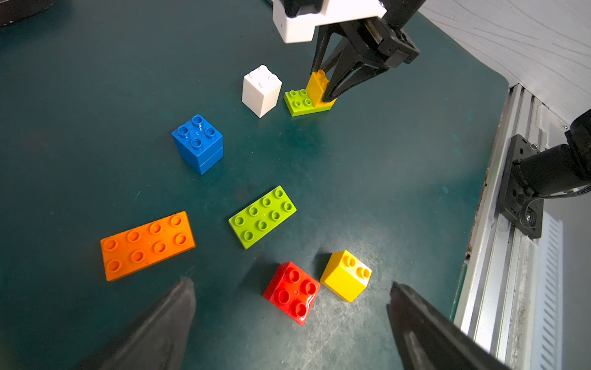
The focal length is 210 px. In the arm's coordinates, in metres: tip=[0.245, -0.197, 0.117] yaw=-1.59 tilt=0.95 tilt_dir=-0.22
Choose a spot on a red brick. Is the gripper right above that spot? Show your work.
Red brick: pixel (292, 296)
Going straight down, the gripper lands at: (265, 292)
Offset right in the picture ≈ 0.019 m
Offset up in the picture ≈ -0.003 m
Picture right, in the arm's axes = (cos(yaw), sin(yaw)) = (cos(-1.59), sin(-1.59)) = (-0.019, -1.000)
Picture up, in the arm's axes = (-sin(yaw), cos(yaw)) = (1.000, -0.019)
Move = offset right · picture right + offset up · picture up = 0.019 · (-0.019, -1.000) + (-0.003) · (1.000, -0.019) = (-0.003, -0.019) m
Goal = tip + move = (0.245, -0.197) + (-0.003, -0.019) = (0.242, -0.216) m
Length of the move = √((-0.003)² + (-0.019)²) = 0.019 m
Lined up (within 0.02 m)? 0.019 < 0.02, so yes
